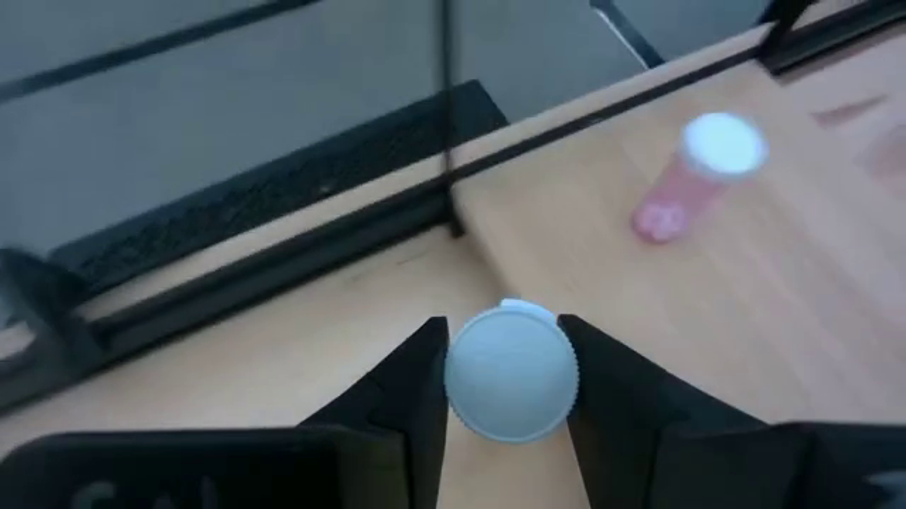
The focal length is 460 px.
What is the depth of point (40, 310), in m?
0.204
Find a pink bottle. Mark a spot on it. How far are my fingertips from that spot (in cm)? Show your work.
Where the fingertips would meet: pixel (500, 339), depth: about 11.0 cm
Pink bottle: pixel (722, 153), depth: about 15.8 cm
Ahead = object depth - fingertip depth = 15.8 - 11.0 = 4.8 cm
Right of the fingertips: about 8.2 cm
Down from the fingertips: about -5.6 cm
Distance = sqrt(ahead^2 + right^2 + down^2) = sqrt(4.8^2 + 8.2^2 + (-5.6)^2) = 11.0 cm
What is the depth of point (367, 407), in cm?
6.5
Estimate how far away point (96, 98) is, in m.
1.387
